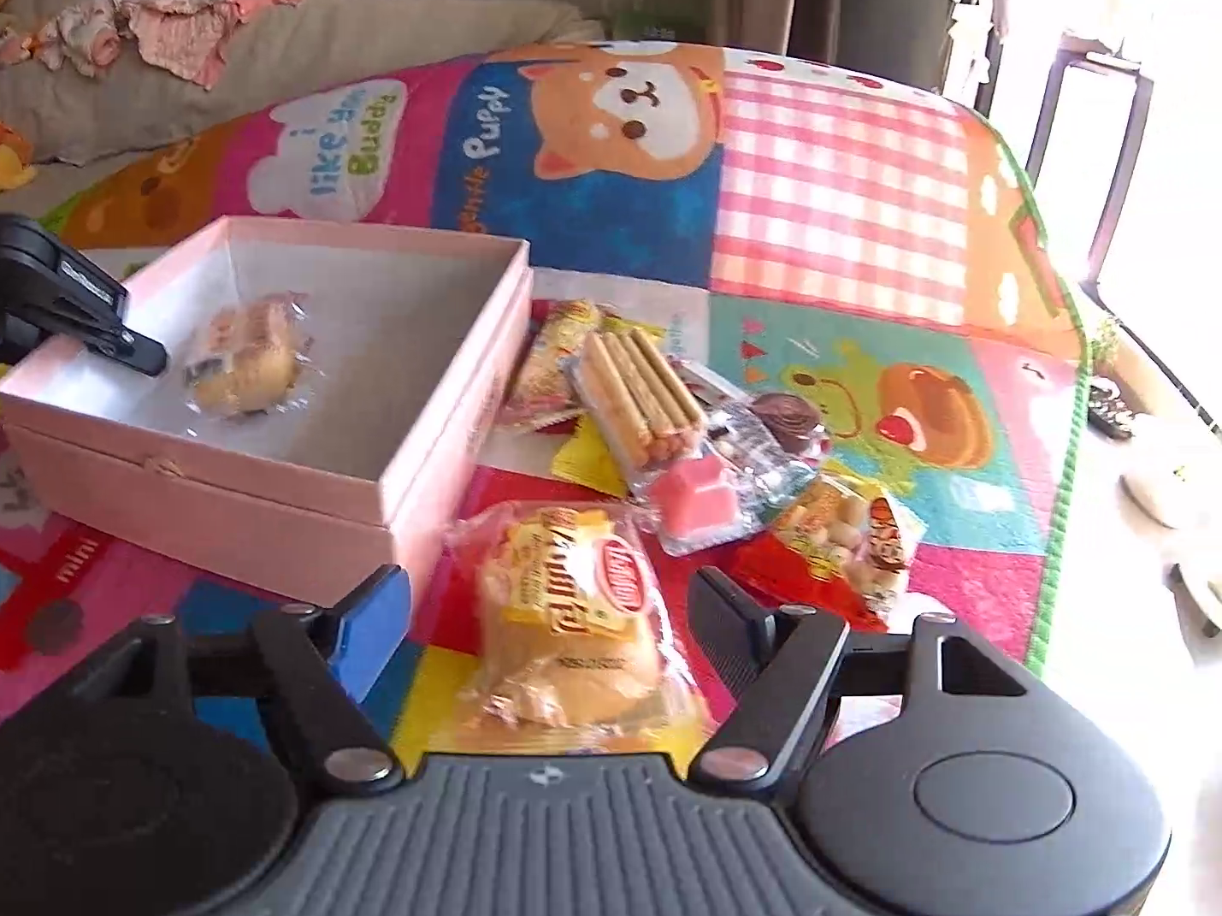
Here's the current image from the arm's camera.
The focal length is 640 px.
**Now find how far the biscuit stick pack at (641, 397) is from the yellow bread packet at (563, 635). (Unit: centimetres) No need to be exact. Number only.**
13

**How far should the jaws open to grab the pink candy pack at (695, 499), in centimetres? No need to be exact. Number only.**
3

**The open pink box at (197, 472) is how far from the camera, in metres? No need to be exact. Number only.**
0.19

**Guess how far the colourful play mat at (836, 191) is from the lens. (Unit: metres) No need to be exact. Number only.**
0.40

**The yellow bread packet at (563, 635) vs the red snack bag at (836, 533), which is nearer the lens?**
yellow bread packet

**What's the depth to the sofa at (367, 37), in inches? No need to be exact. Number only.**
37

